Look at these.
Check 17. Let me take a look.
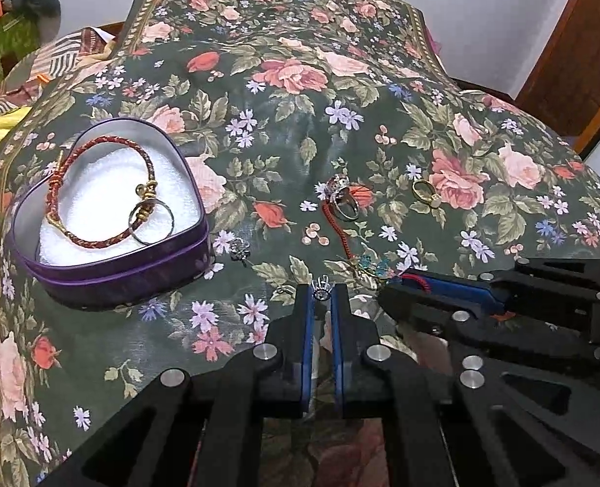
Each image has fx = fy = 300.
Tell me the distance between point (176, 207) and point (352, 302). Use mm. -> 96 mm
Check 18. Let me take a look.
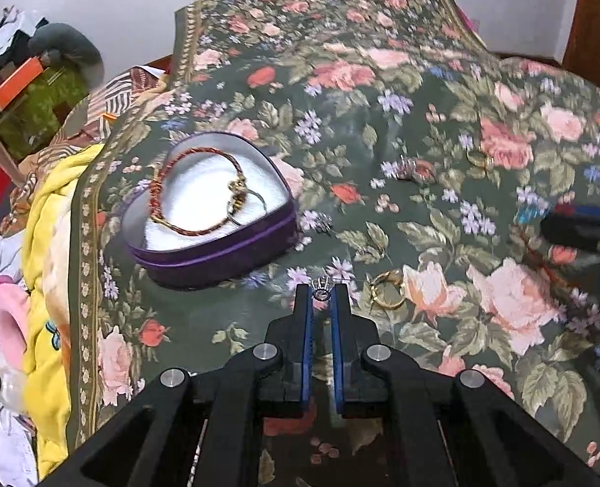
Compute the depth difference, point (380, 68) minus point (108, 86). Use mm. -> -533 mm
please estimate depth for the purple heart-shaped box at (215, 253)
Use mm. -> 145 mm
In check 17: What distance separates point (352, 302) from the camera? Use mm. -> 148 mm
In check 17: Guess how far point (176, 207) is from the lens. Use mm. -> 128 mm
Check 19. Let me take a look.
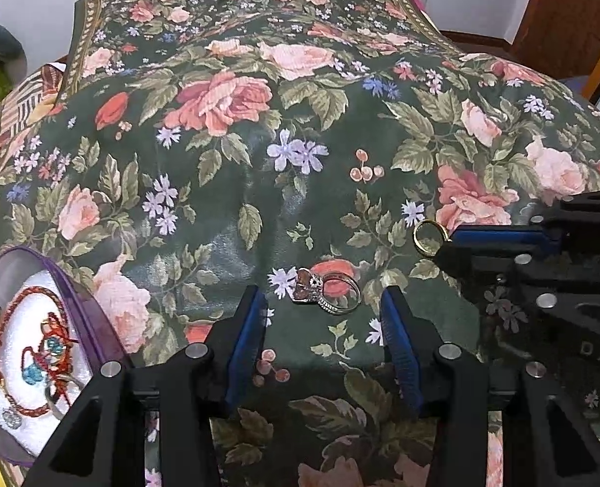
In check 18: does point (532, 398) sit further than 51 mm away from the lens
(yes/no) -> yes
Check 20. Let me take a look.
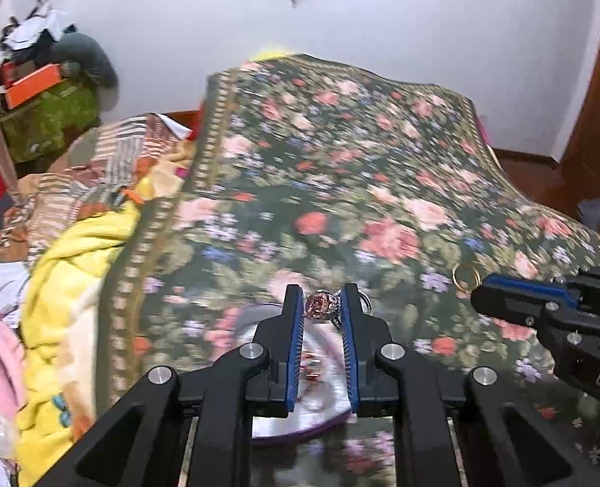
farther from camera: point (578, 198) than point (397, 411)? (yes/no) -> yes
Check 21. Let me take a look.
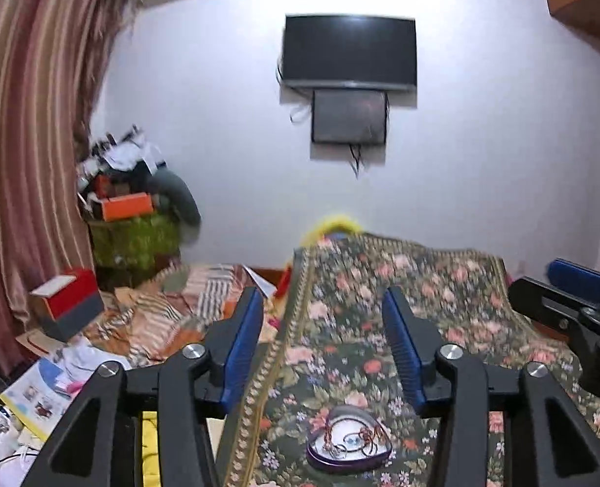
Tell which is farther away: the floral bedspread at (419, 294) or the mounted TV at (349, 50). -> the mounted TV
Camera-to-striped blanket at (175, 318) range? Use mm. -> 886 mm
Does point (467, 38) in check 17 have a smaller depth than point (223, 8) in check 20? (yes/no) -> no
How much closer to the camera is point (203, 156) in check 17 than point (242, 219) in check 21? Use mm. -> 1601 mm
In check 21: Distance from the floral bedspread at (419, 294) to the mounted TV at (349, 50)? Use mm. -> 1291 mm
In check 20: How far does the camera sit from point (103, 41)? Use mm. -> 1034 mm
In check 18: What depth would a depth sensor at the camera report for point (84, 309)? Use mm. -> 202 mm
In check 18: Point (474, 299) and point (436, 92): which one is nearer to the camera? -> point (474, 299)
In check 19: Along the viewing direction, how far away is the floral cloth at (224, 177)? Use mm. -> 138 mm
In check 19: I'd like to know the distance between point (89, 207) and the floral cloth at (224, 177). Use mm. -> 86 mm
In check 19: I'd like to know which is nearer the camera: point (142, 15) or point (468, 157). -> point (468, 157)
